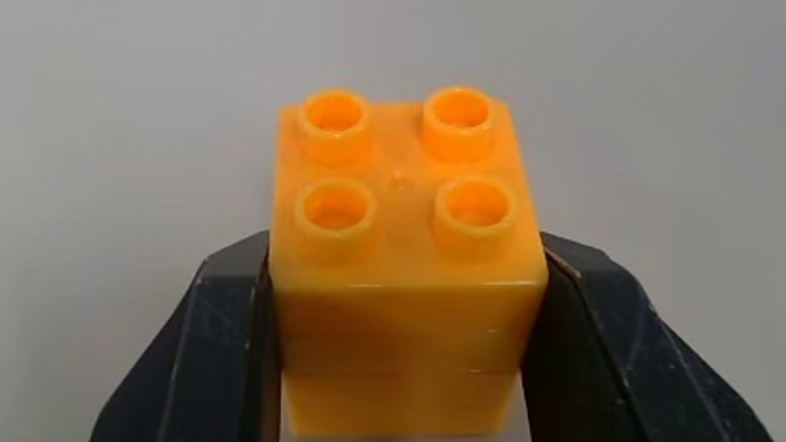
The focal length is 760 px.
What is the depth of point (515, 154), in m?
0.093
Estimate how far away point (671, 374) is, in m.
0.066
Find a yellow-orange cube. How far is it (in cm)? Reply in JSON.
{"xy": [407, 258], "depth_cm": 8.4}
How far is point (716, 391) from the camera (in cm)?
6.5
